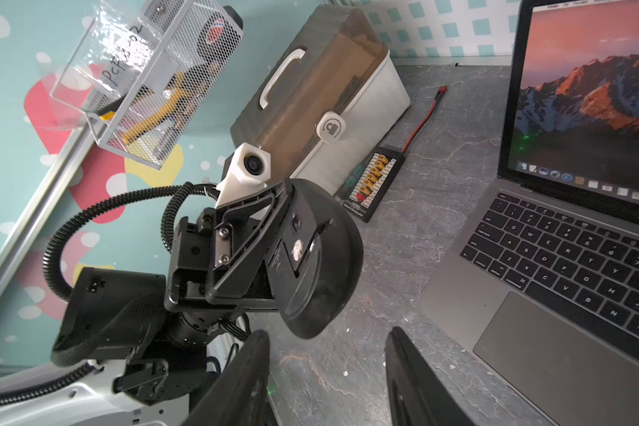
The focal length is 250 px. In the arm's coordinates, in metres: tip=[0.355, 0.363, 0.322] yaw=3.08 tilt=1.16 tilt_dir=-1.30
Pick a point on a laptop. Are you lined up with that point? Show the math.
Laptop: pixel (557, 290)
Spot straight below the gripper: (483, 376)
Error right in the picture ≈ 0.100 m
Error up in the picture ≈ 0.076 m
Picture right, in the arm's axes = (cos(yaw), sin(yaw)) = (cos(3.08), sin(3.08)) = (-0.998, 0.062)
Picture up, in the arm's axes = (-sin(yaw), cos(yaw)) = (-0.062, -0.998)
Move = error right × picture right + error up × picture up = 0.100 × (-0.998, 0.062) + 0.076 × (-0.062, -0.998) = (-0.105, -0.070) m
Target = tip + move = (0.355, 0.363) + (-0.105, -0.070) = (0.250, 0.293) m
Distance to move = √((-0.105)² + (-0.070)²) = 0.126 m
Lined up (within 0.02 m)? 0.126 ≥ 0.02, so no
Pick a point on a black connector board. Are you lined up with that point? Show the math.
Black connector board: pixel (361, 193)
Spot straight below the gripper: (483, 376)
Error right in the picture ≈ -0.129 m
Error up in the picture ≈ 0.295 m
Picture right, in the arm's axes = (cos(yaw), sin(yaw)) = (cos(3.08), sin(3.08)) = (-0.998, 0.062)
Picture up, in the arm's axes = (-sin(yaw), cos(yaw)) = (-0.062, -0.998)
Move = error right × picture right + error up × picture up = -0.129 × (-0.998, 0.062) + 0.295 × (-0.062, -0.998) = (0.110, -0.302) m
Target = tip + move = (0.355, 0.363) + (0.110, -0.302) = (0.465, 0.061) m
Distance to move = √(0.110² + (-0.302)²) = 0.321 m
Lined up (within 0.02 m)? 0.321 ≥ 0.02, so no
